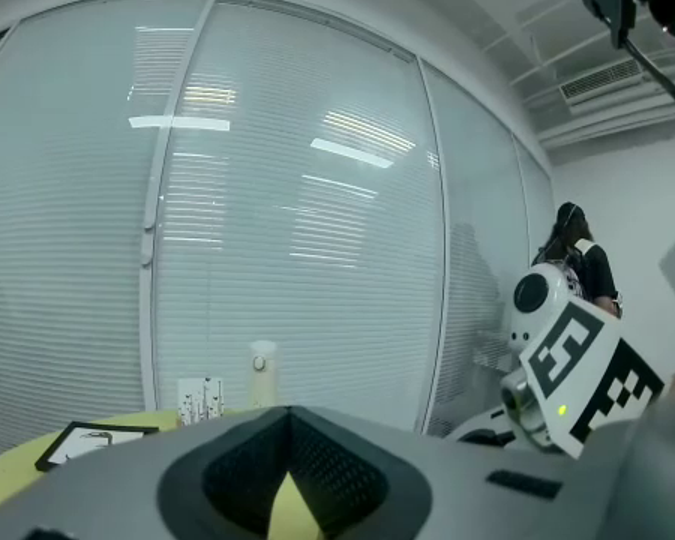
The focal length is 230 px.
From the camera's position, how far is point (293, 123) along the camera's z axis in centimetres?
66.2

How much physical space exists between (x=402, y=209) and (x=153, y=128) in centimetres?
84.6

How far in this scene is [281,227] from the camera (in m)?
0.63

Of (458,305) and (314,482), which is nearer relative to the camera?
(314,482)

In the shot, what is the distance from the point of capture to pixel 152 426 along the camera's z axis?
293mm

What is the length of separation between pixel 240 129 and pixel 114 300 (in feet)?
1.97

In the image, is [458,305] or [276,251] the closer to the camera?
[276,251]

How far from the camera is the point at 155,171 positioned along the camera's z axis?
0.46 m

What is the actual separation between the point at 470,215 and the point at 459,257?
23.2 centimetres

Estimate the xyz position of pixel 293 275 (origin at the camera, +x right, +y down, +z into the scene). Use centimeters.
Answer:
(-12.5, 1.4, 63.5)

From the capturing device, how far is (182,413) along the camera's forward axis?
300mm

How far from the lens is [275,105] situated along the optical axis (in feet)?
2.09

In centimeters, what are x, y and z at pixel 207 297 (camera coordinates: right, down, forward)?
(-33.7, 6.8, 52.2)

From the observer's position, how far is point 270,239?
61.0 centimetres

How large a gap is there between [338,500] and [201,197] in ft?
2.15

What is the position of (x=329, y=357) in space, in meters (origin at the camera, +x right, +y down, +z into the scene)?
(-0.019, 0.272, 0.672)

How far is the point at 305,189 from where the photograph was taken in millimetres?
666

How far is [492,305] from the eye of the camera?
1.12 meters

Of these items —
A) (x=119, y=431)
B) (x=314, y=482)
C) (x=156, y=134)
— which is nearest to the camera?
(x=314, y=482)

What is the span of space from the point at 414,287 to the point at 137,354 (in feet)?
3.04

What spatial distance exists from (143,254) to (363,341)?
704 millimetres

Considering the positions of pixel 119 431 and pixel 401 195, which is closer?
pixel 119 431

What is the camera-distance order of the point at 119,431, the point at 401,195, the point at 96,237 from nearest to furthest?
the point at 119,431
the point at 96,237
the point at 401,195
